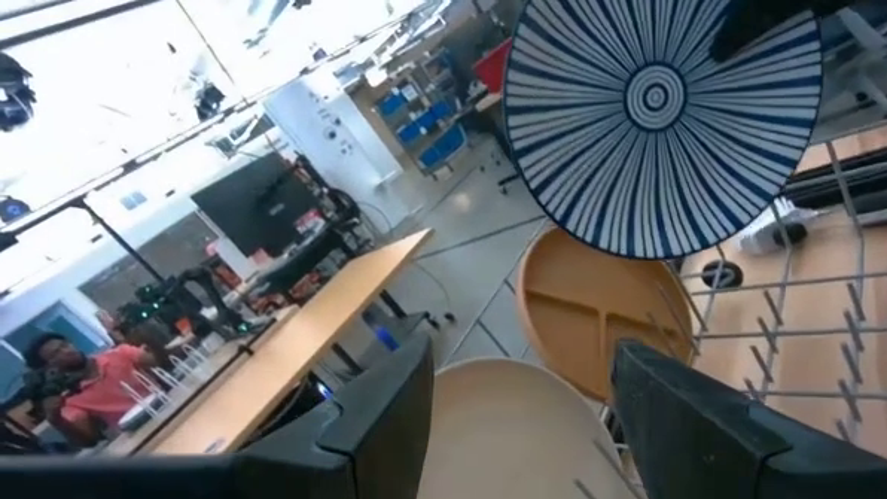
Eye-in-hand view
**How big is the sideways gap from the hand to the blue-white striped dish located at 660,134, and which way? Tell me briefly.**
About 0.110 m to the right, I think.

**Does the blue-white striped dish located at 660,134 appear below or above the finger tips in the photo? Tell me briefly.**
The blue-white striped dish located at 660,134 appears above the finger tips in the photo.

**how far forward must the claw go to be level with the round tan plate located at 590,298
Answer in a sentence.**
The round tan plate located at 590,298 is 0.327 m ahead.

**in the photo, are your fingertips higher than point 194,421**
Yes.

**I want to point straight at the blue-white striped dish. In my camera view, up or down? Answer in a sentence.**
Move the hand up.

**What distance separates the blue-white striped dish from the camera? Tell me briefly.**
0.323 m or so.

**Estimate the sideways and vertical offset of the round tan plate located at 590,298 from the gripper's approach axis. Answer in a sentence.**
In the gripper frame, pointing the fingers straight at the round tan plate located at 590,298 calls for a shift of 0.093 m to the right and 0.125 m down.

